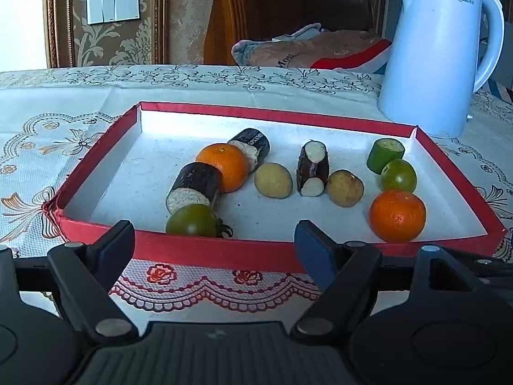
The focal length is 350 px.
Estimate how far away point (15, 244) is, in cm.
20.3
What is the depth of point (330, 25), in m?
1.888
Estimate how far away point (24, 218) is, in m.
0.231
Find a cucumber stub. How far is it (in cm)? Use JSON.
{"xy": [385, 155], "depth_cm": 29.9}
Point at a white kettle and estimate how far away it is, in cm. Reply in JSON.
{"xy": [444, 54], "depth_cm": 38.1}
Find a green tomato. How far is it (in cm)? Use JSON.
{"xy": [192, 222], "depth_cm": 19.9}
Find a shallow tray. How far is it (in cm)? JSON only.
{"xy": [219, 252], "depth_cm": 19.1}
